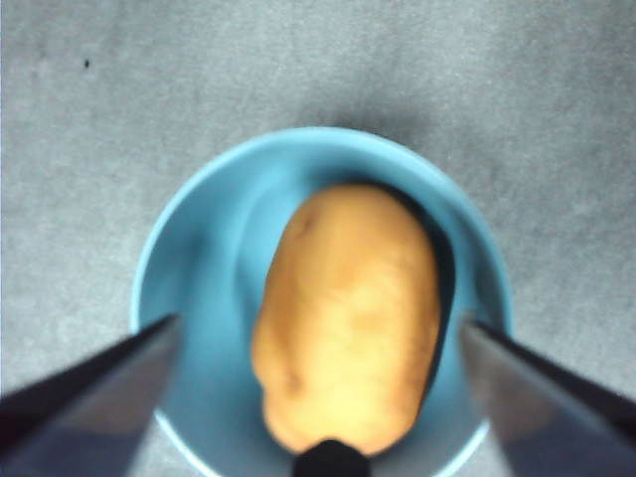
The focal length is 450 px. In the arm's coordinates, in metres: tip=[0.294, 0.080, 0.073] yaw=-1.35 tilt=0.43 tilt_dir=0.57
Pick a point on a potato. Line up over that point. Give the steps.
Potato: at (348, 318)
Going straight down, the gripper lands at: (326, 322)
Gap right in the image ~ 0.007 m
Gap up in the image ~ 0.002 m
Image right, in the arm's axes = (cos(yaw), sin(yaw)) = (cos(-1.35), sin(-1.35)) = (0.219, -0.976)
Image up, in the arm's axes = (-sin(yaw), cos(yaw)) = (0.976, 0.219)
Move = gap right * image right + gap up * image up = 0.007 * (0.219, -0.976) + 0.002 * (0.976, 0.219) = (0.003, -0.006) m
Goal = tip + move = (0.294, 0.080) + (0.003, -0.006) = (0.297, 0.074) m
Distance to move = sqrt(0.003**2 + (-0.006)**2) = 0.007 m
Lined up to begin with (within 0.02 m)? 0.007 < 0.02, so yes
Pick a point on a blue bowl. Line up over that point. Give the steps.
Blue bowl: at (199, 298)
Going straight down, the gripper lands at: (326, 322)
Gap right in the image ~ -0.056 m
Gap up in the image ~ 0.001 m
Image right, in the arm's axes = (cos(yaw), sin(yaw)) = (cos(-1.35), sin(-1.35)) = (0.219, -0.976)
Image up, in the arm's axes = (-sin(yaw), cos(yaw)) = (0.976, 0.219)
Move = gap right * image right + gap up * image up = -0.056 * (0.219, -0.976) + 0.001 * (0.976, 0.219) = (-0.011, 0.055) m
Goal = tip + move = (0.294, 0.080) + (-0.011, 0.055) = (0.283, 0.135) m
Distance to move = sqrt((-0.011)**2 + 0.055**2) = 0.056 m
Lined up to begin with (within 0.02 m)? 0.056 >= 0.02, so no
